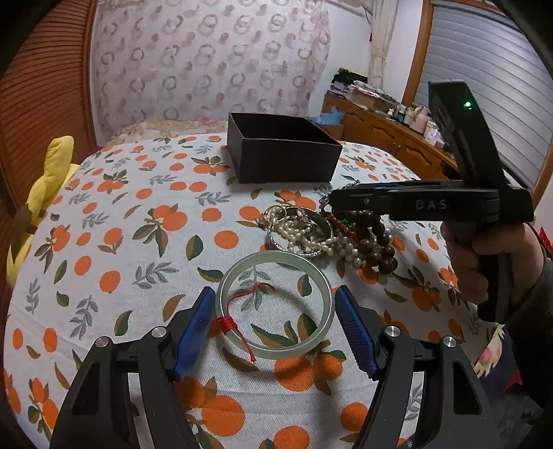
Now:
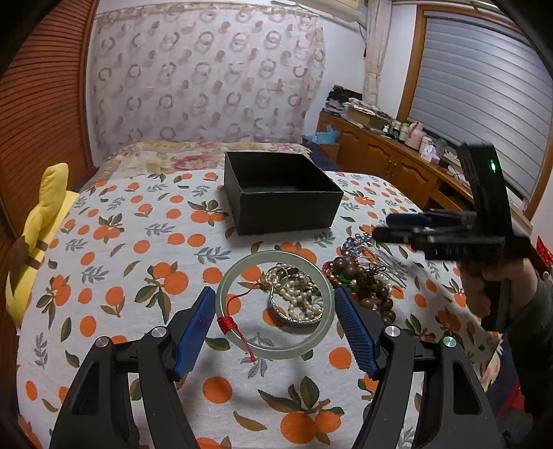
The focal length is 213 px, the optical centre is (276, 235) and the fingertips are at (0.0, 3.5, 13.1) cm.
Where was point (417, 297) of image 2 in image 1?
[418, 251]
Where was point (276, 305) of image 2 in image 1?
[274, 241]
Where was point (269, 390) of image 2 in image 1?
[263, 325]
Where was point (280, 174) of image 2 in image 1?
[282, 135]
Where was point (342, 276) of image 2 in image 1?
[343, 219]
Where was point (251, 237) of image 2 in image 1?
[251, 184]
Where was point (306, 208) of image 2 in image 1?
[305, 157]
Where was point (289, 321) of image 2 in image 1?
[287, 254]
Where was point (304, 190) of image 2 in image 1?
[305, 141]
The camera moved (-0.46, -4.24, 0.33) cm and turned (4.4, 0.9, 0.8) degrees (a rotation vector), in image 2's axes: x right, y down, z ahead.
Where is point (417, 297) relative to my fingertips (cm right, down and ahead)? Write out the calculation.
Match in image 1: (418, 251)
Lens distortion: too large to triangulate
Depth ≈ 21.2 cm
Right of the camera ≈ 17.4 cm
Down from the camera ≈ 7.6 cm
From the fingertips = (right, down, depth) − fingertips = (17.4, 7.6, 21.2) − (0.0, 3.5, 13.1) = (17.4, 4.1, 8.1) cm
Between the fingers? no
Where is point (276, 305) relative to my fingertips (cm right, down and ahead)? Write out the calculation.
Match in image 1: (274, 241)
Lens distortion: small
Corrected for the turn = (274, 241) rotated by (-4.4, -0.9, -0.8) degrees = (271, 257)
Disparity in y = 257 − 305 = -48 px
Pixels from centre = 257 − 235 = 22 px
Depth = (focal length × move down − pixels from centre × move ahead) ÷ disparity = (213 × (-4.24) − 22 × 0.33) ÷ (-48) = (-903.12 − 7.26) ÷ (-48) = -910.38 ÷ (-48) = 19.0 cm
Right of the camera ≈ 0.0 cm
Down from the camera ≈ 6.5 cm
From the fingertips = (right, down, depth) − fingertips = (0.0, 6.5, 19.0) − (0.0, 3.5, 13.1) = (0.0, 3.0, 5.9) cm
Between the fingers? no
